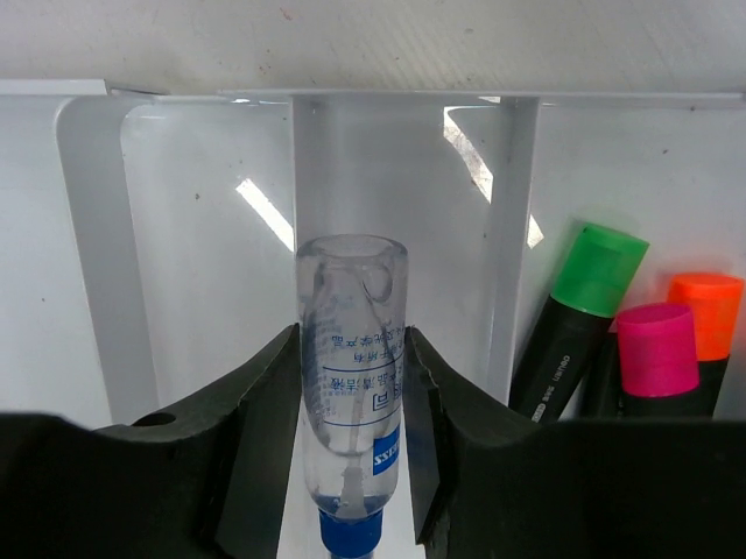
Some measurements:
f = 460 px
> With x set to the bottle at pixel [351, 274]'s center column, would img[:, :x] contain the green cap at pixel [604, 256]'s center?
no
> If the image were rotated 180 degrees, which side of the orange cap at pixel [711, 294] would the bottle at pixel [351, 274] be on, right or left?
right
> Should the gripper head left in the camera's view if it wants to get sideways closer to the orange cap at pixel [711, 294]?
no
